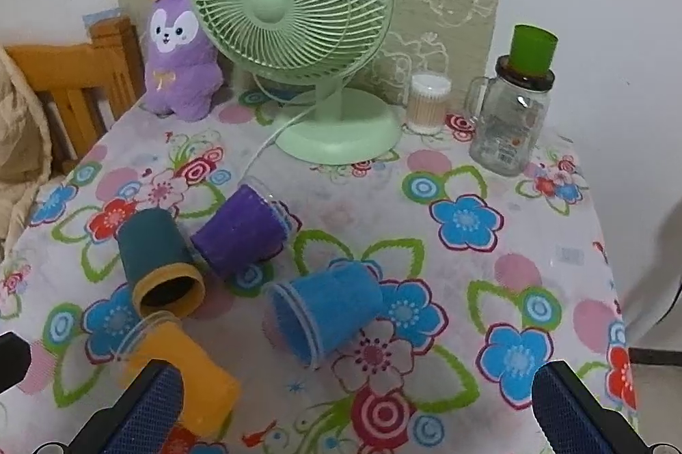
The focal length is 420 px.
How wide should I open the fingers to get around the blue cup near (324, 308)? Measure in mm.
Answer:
58 mm
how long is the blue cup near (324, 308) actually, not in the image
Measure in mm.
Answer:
92 mm
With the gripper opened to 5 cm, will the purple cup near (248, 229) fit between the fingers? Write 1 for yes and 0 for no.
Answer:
0
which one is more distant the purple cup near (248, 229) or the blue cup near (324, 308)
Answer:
the purple cup
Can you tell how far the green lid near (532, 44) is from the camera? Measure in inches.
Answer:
15 in
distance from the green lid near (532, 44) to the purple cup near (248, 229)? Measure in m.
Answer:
0.35 m
